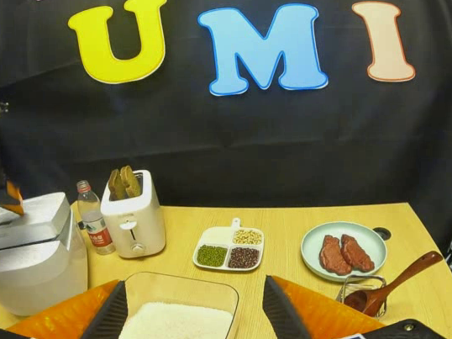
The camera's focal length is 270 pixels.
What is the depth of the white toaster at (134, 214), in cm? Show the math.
Physical span ≈ 12.1 cm
Opposite edges: (106, 222), (160, 208)
Apparent span = √((160 - 106)² + (222 - 208)²) = 56 px
Depth = focal length · physical span / apparent span = 270 · 12.1 / 56 = 58.3 cm
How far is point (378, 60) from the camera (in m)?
0.609
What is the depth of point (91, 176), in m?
0.901
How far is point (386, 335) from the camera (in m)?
0.059
